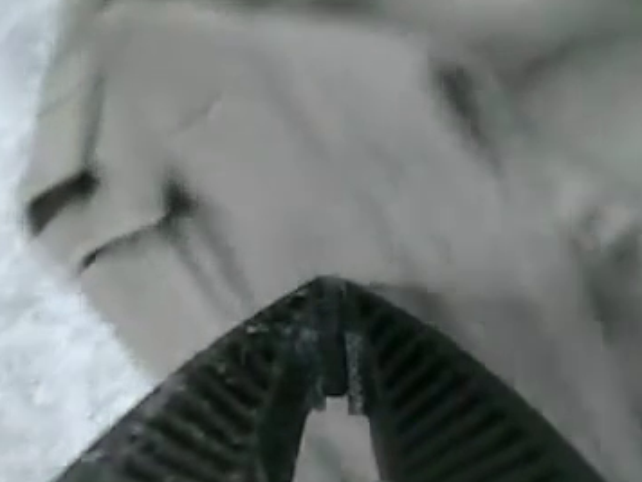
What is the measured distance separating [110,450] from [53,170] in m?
0.049

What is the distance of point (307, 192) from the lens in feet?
0.420

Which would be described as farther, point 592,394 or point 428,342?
point 592,394

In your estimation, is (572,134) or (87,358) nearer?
(572,134)

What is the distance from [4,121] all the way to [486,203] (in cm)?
7.4

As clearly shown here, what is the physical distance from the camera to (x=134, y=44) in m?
0.117

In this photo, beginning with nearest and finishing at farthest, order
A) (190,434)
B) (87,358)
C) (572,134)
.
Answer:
(190,434) → (572,134) → (87,358)

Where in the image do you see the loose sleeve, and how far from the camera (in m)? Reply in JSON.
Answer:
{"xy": [334, 161], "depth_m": 0.125}

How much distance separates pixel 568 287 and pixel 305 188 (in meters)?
0.046

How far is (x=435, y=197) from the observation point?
12.7 centimetres

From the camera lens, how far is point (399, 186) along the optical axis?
0.127m

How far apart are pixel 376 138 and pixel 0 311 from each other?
70 millimetres

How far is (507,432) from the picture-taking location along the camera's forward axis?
0.099 m

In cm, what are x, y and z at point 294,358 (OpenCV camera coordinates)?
(-0.4, 1.7, 11.6)

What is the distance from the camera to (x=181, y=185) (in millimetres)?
129

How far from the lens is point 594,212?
0.417 feet

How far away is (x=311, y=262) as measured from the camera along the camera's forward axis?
134 mm

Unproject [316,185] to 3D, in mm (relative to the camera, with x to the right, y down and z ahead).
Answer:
(-1, -9, 127)
